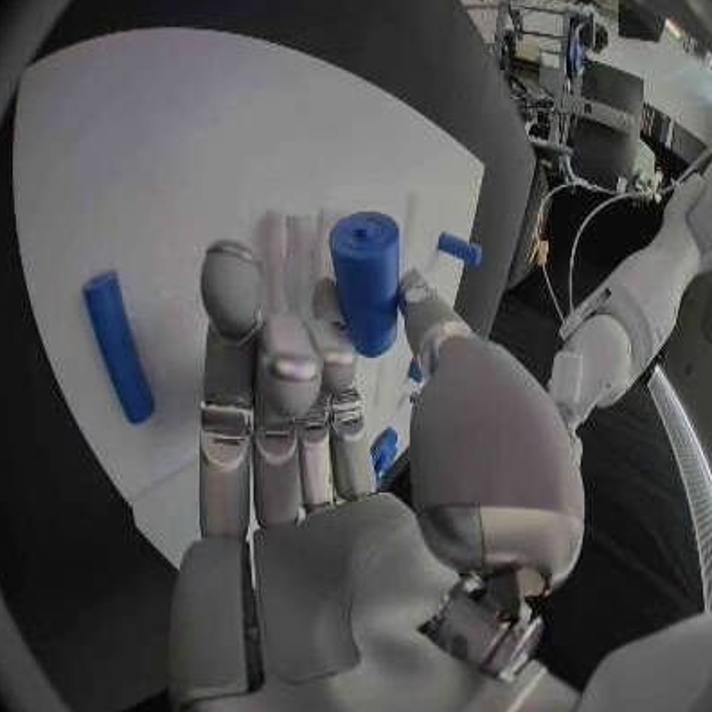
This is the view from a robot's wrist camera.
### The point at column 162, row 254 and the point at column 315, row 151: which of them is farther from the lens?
The point at column 315, row 151.

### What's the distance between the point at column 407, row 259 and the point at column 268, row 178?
0.129 m.

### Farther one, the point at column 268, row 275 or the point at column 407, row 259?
The point at column 407, row 259.

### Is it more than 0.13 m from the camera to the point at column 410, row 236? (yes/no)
Yes.

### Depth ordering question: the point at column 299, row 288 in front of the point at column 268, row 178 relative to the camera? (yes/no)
No.

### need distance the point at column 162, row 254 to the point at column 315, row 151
0.085 m.

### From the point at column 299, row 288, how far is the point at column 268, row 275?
0.020 m.

